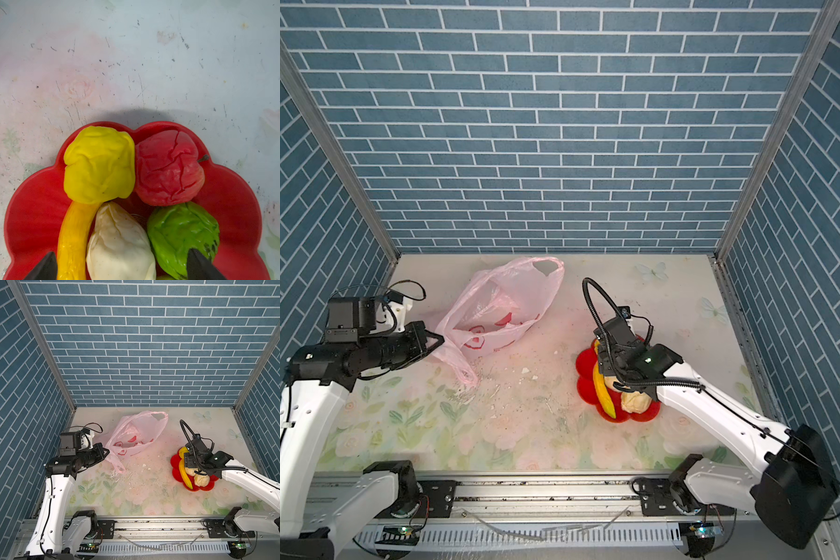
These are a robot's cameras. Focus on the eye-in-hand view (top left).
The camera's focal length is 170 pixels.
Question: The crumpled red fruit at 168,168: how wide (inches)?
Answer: 2.1

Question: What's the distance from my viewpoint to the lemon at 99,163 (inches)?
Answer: 5.3

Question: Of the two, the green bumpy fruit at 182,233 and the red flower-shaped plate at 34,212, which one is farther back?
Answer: red flower-shaped plate

